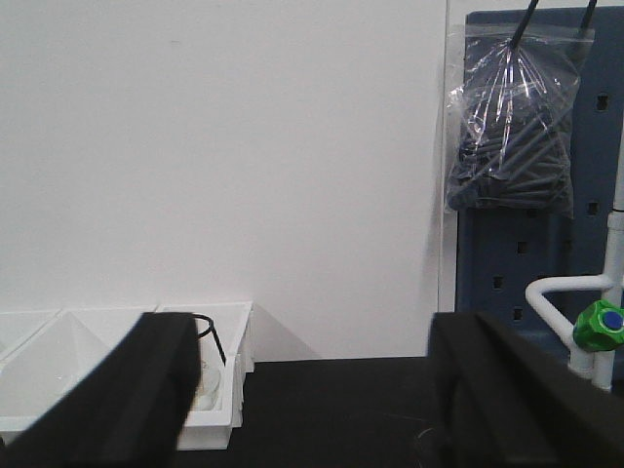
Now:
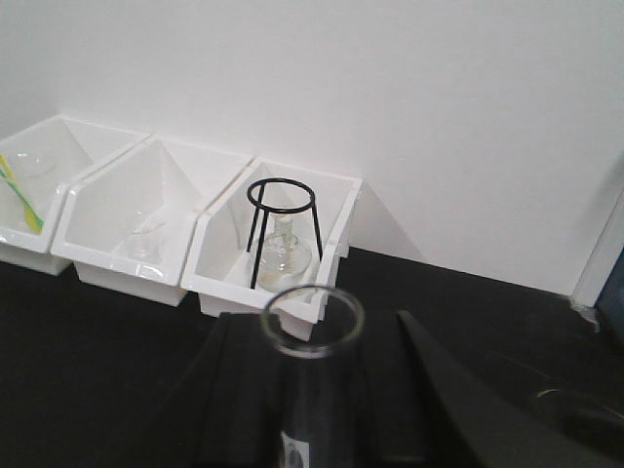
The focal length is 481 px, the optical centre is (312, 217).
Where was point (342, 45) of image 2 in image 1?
[211, 203]
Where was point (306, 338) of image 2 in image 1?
[227, 444]
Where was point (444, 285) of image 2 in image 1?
[338, 372]
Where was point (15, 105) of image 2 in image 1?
out of view
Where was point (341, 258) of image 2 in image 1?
[248, 373]
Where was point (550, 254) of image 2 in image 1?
[410, 325]
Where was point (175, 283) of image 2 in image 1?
hidden
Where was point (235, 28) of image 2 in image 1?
[124, 208]
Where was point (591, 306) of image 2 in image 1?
hidden
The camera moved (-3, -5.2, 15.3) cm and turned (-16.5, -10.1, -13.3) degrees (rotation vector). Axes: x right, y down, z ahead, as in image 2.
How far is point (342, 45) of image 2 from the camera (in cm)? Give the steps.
In image 1: (211, 203)
Lens distortion: small
With the camera's turn undone = (211, 203) rotated by (16.5, 10.1, 13.3) degrees = (316, 48)
Shift in x = 316 - 342 = -26 px
Pixels from centre = 316 - 312 = 4 px
Depth = (focal length · move right - pixels from centre · move ahead) / shift = (481 · (-3) - 4 · 15.3) / (-26) = (-1443 - 61.2) / (-26) = -1504.2 / (-26) = 57.9 cm
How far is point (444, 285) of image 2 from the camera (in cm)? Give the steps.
In image 1: (338, 372)
Lens distortion: small
With the camera's turn undone = (338, 372) rotated by (16.5, 10.1, 13.3) degrees = (401, 242)
Shift in x = 401 - 444 = -43 px
Pixels from centre = 401 - 312 = 89 px
Depth = (focal length · move right - pixels from centre · move ahead) / shift = (481 · (-3) - 89 · 15.3) / (-43) = (-1443 - 1361.7) / (-43) = -2804.7 / (-43) = 65.2 cm
